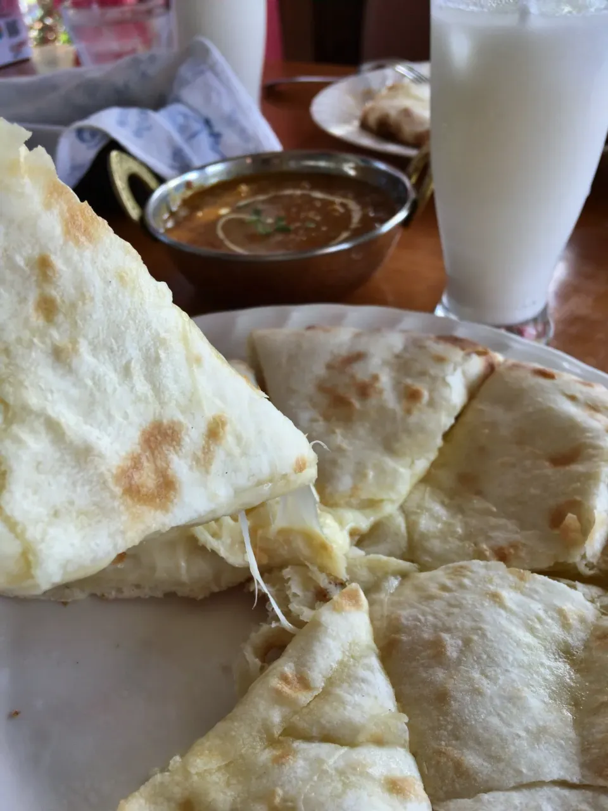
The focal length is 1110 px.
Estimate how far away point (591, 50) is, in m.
0.523
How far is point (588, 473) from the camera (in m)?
0.480
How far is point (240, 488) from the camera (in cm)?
42.4
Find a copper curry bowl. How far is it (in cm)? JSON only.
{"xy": [275, 225], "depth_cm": 62.5}
